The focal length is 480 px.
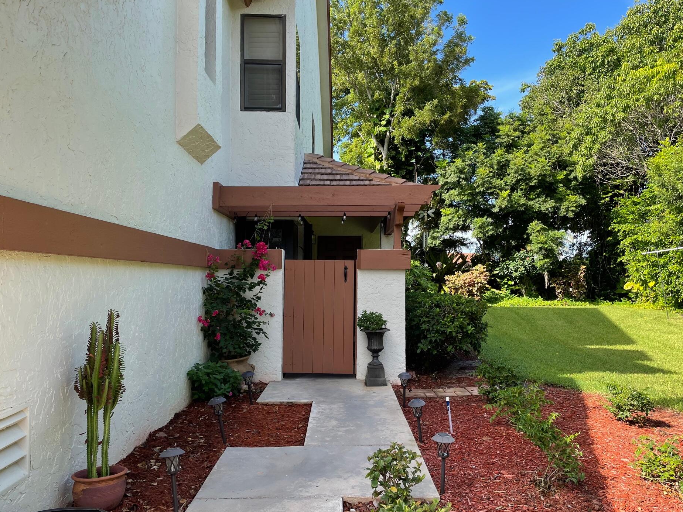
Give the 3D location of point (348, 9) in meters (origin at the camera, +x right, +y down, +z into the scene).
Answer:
(0.36, -12.94, 25.10)

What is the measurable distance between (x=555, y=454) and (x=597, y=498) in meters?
0.41

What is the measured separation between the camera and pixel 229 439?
4.67 m

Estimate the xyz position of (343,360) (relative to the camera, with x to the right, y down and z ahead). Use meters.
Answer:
(0.03, 1.52, 7.05)

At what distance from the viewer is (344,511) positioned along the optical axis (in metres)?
3.26

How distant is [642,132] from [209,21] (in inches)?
599

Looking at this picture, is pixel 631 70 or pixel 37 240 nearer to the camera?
pixel 37 240

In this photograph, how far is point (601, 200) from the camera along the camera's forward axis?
17.8 meters

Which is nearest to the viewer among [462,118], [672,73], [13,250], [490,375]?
[13,250]

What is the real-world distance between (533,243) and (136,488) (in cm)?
1646

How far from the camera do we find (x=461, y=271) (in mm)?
18439

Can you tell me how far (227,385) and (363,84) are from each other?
21.9 meters

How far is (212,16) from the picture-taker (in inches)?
232

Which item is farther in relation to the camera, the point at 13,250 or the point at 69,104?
the point at 69,104

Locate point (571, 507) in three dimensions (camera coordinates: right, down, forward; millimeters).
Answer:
(1615, 1761, 3354)

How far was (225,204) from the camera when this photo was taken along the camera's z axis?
694 cm

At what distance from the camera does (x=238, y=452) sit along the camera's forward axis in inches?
168

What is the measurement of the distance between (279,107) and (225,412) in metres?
4.83

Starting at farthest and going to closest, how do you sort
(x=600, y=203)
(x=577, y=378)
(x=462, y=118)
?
(x=462, y=118) > (x=600, y=203) > (x=577, y=378)

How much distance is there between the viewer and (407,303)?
7755 millimetres

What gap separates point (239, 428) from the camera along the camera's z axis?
16.3 ft

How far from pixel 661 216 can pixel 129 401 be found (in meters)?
15.9

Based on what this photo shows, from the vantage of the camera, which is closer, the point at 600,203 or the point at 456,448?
the point at 456,448
